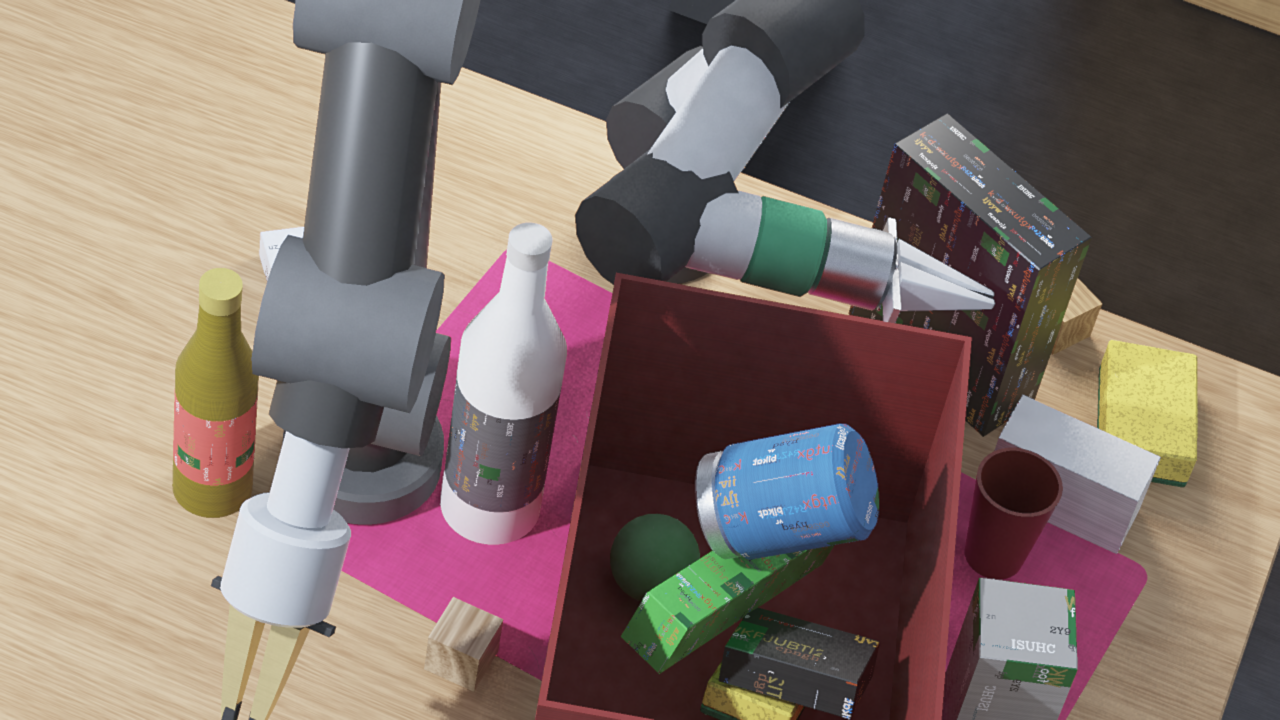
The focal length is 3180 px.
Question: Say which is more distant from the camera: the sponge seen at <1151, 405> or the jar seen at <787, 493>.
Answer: The sponge

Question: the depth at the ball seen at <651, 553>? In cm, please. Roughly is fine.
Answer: 232 cm

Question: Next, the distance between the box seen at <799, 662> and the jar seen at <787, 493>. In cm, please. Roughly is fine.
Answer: 13 cm

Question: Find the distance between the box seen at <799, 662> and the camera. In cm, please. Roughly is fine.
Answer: 220 cm

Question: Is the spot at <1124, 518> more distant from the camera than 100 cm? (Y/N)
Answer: Y

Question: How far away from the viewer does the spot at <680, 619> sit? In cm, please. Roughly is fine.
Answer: 216 cm

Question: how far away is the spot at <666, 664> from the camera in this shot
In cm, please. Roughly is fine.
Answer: 218 cm

